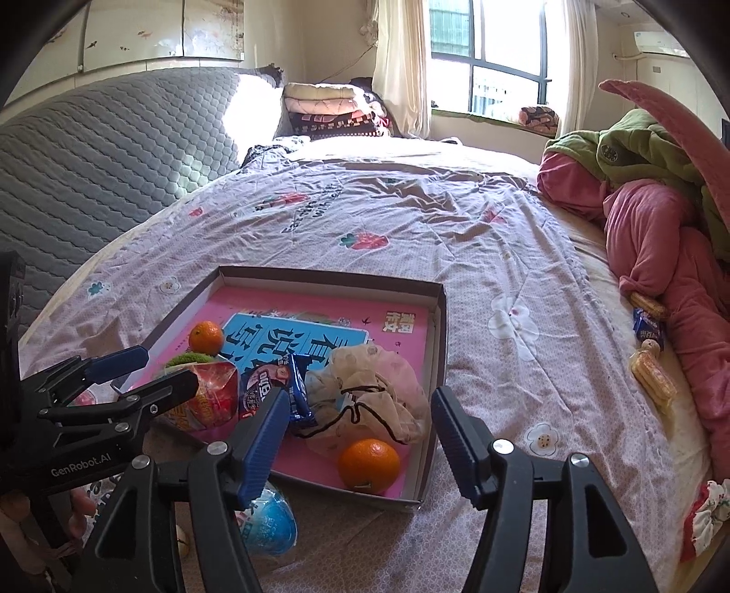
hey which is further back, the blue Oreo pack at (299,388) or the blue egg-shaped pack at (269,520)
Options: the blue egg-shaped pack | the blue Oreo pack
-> the blue Oreo pack
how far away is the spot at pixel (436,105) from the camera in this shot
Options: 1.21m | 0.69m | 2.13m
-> 2.13m
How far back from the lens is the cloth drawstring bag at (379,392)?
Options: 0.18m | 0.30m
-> 0.18m
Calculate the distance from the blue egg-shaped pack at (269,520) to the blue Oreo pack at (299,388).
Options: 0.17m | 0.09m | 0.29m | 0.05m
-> 0.09m
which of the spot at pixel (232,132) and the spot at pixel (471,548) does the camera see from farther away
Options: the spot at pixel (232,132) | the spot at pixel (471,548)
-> the spot at pixel (232,132)
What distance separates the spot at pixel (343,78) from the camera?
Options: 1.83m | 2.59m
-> 1.83m
